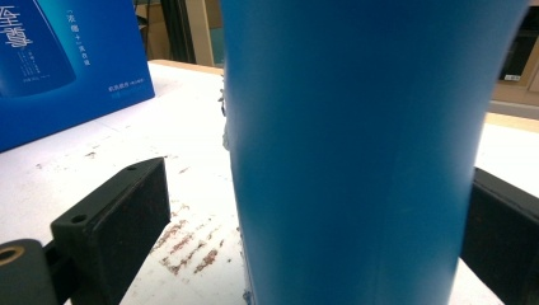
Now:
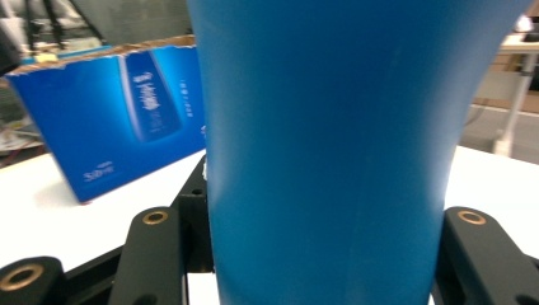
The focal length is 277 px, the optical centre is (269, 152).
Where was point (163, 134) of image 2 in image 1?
[45, 86]
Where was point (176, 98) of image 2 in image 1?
[60, 35]
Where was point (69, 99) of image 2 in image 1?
out of view
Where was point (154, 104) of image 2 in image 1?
[21, 40]
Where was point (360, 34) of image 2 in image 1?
out of view
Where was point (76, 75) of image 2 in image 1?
out of view
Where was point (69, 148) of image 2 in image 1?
out of view
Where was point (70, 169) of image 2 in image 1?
out of view
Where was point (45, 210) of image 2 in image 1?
out of view
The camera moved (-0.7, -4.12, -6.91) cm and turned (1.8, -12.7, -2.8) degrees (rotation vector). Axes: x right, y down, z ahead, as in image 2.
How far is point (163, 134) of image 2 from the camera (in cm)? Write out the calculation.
Same point in image 1: (45, 86)
Lens distortion: small
With the camera's turn undone = (45, 86) rotated by (-1.8, 12.7, 2.8) degrees = (136, 95)
Shift in y = 95 - 134 = -39 px
Pixels from centre = 95 - 152 = -57 px
Depth = (focal length * move down - pixels from centre * move ahead) / shift = (277 * (-4.12) - (-57) * (-6.91)) / (-39) = (-1141.24 - 393.87) / (-39) = -1535.11 / (-39) = 39.4 cm
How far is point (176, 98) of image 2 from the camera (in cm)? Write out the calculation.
Same point in image 1: (60, 35)
Lens distortion: small
With the camera's turn undone = (60, 35) rotated by (-1.8, 12.7, 2.8) degrees = (150, 51)
Shift in y = 51 - 98 = -47 px
Pixels from centre = 51 - 152 = -101 px
Depth = (focal length * move down - pixels from centre * move ahead) / shift = (277 * (-4.12) - (-101) * (-6.91)) / (-47) = (-1141.24 - 697.91) / (-47) = -1839.15 / (-47) = 39.1 cm
